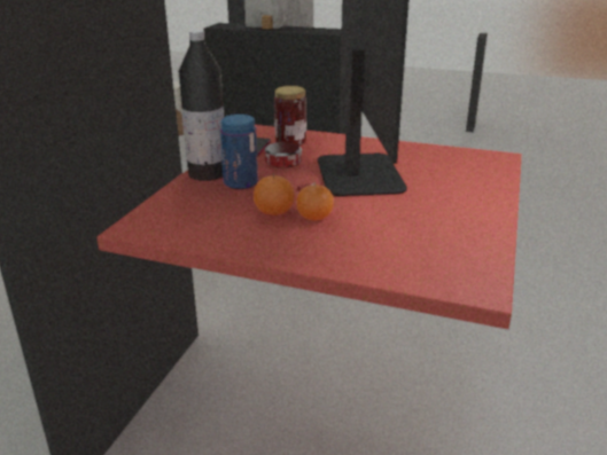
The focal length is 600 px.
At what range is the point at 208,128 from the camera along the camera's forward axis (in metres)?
1.247

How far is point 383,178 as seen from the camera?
1287 mm

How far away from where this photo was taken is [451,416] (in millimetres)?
1771

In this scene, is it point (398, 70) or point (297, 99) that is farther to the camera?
point (297, 99)

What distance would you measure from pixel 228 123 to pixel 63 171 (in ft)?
1.317

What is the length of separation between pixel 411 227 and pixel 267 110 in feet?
6.154

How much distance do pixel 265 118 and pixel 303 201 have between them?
1855 millimetres

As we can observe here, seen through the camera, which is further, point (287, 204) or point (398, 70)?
point (287, 204)

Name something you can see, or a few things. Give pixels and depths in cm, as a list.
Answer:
- jar (239, 151): 121.5 cm
- can (282, 155): 134.7 cm
- bottle (201, 109): 122.5 cm

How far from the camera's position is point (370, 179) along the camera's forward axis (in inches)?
50.46

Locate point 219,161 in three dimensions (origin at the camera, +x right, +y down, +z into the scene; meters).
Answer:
(-0.182, -0.145, 1.294)

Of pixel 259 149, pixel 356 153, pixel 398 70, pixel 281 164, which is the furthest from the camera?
pixel 259 149

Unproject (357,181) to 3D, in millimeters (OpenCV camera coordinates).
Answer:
(114, -98, 1271)

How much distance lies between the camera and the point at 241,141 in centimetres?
120.5

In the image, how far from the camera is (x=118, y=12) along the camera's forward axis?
1396mm

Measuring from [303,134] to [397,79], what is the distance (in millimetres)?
569

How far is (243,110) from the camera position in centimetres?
290.3

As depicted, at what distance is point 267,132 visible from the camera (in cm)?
158.4
